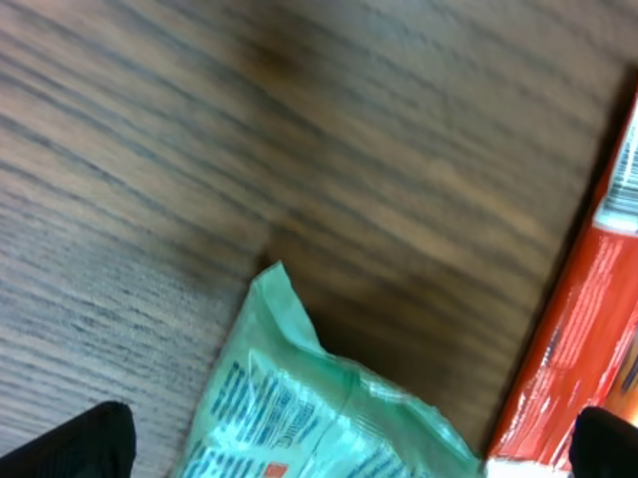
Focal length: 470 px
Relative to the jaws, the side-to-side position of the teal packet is 1 cm to the left.
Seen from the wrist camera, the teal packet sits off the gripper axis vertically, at 2 cm down.
